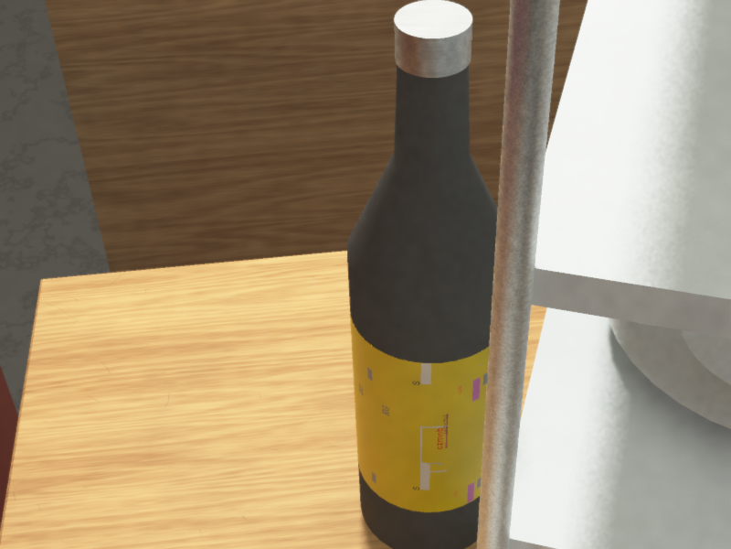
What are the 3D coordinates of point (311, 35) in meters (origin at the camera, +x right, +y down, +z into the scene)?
(-0.048, -0.210, 0.987)

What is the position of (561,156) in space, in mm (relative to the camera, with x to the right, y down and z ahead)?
(66, -40, 379)

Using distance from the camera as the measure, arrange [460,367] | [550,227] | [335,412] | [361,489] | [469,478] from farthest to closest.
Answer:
[335,412] > [361,489] > [469,478] > [460,367] > [550,227]

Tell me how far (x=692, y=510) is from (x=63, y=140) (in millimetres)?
1826

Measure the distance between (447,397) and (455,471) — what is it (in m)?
0.056

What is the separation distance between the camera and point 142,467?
0.654 meters

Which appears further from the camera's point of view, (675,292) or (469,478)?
(469,478)

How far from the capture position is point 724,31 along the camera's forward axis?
1.436ft

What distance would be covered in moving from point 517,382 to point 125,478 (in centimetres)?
35.0

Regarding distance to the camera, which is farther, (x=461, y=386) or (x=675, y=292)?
(x=461, y=386)

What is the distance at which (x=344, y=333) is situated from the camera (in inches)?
28.82

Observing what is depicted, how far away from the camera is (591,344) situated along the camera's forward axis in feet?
1.656

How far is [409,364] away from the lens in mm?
505

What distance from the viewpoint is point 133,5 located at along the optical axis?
0.950 meters

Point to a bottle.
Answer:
[424,298]

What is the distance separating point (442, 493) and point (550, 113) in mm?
585

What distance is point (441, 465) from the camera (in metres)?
0.551

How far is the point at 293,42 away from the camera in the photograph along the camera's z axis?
3.248 feet
